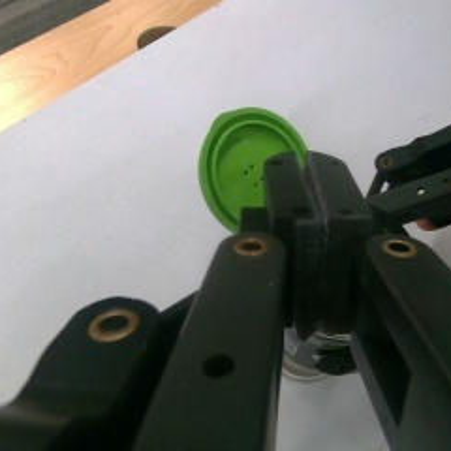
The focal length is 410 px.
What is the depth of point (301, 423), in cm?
19.2
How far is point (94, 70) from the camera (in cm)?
33.1
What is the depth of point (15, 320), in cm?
20.5
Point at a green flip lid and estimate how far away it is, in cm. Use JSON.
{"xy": [250, 136], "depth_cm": 12.4}
